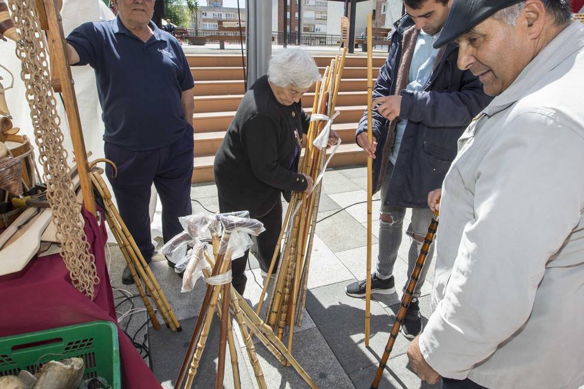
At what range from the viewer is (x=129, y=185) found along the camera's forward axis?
2.29 metres

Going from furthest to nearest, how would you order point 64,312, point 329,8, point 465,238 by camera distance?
point 329,8, point 64,312, point 465,238

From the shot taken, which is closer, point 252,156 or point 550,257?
point 550,257

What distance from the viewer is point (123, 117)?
6.95ft

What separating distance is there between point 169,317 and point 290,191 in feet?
3.30

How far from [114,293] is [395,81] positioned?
228cm

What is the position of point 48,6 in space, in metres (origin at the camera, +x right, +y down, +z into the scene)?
(-0.75, -0.58, 1.12)

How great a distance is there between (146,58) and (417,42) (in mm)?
1537

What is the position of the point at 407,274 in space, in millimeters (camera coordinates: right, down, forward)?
(833, 573, 2722)

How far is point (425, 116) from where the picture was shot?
1.77m

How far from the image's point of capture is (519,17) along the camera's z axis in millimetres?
827

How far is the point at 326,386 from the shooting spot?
195cm

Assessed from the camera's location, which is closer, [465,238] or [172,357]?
[465,238]

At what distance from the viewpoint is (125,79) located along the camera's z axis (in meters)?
2.07

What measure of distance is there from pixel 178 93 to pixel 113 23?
51cm

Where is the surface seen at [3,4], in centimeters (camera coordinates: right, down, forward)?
(-77, -51, 98)

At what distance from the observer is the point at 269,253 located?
228cm

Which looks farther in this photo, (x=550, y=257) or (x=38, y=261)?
(x=38, y=261)

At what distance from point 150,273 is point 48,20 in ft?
4.27

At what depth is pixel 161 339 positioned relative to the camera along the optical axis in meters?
2.20

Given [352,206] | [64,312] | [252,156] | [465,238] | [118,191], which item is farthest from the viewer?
[352,206]

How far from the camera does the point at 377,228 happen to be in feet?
11.6

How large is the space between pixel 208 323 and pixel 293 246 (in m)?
0.80
